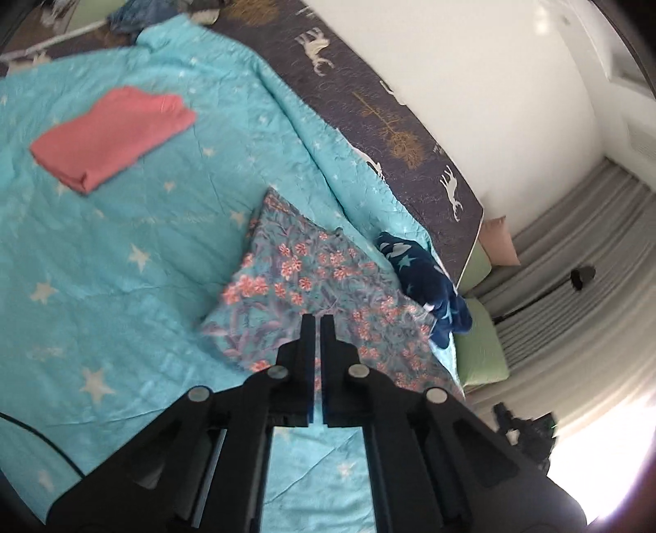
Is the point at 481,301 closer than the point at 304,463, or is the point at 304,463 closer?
the point at 304,463

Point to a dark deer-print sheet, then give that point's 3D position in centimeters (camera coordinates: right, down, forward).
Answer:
(381, 115), at (27.9, -63.8, 96.6)

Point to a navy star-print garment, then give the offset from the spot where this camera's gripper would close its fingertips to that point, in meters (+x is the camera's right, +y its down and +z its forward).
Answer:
(422,270), offset (0.244, -0.010, 0.426)

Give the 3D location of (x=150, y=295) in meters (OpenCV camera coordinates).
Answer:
(-0.134, 0.029, 0.170)

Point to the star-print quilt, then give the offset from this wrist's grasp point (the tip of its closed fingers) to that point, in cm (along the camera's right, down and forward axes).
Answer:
[102, 267], offset (-18.0, -2.9, 2.6)

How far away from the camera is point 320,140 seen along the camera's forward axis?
0.735 meters

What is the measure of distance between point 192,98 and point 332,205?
47.4 cm

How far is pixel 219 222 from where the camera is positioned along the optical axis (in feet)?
0.896

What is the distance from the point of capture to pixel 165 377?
14.0cm

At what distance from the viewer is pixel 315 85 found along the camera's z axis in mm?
822

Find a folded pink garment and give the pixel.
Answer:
(115, 135)

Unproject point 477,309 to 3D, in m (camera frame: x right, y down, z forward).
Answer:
(0.951, 0.297, 1.271)

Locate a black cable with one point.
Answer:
(41, 435)

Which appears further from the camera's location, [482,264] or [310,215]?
[482,264]

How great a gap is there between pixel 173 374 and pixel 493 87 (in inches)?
65.97

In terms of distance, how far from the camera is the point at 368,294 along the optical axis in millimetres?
410

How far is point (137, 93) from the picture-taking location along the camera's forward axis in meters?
0.304

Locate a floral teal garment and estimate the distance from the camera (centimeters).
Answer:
[311,270], 31.3 centimeters

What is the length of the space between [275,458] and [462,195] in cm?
144.8

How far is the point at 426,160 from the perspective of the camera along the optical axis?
108.7cm

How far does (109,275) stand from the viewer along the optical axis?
15.6cm

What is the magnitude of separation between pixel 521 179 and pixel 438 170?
733mm

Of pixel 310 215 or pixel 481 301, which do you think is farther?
pixel 481 301
